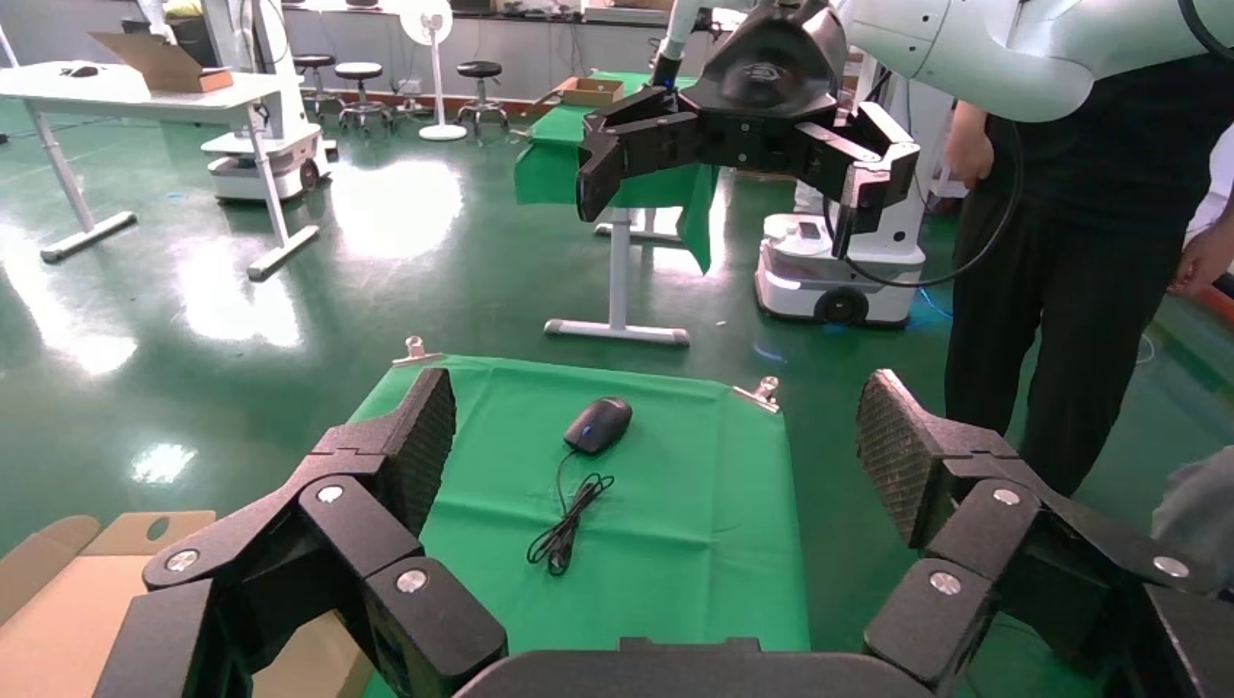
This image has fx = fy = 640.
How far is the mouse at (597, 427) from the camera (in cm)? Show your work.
Real size ~ 9.7 cm
Edges: (574, 451), (624, 402)
Size in pixels = sqrt((624 - 574)**2 + (451 - 402)**2) = 70 px
Depth = focal length * real size / size in pixels = 640 * 9.7 / 70 = 88.7 cm
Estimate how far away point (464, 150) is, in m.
4.553
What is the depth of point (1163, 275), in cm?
110.4
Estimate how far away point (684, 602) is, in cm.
64.4
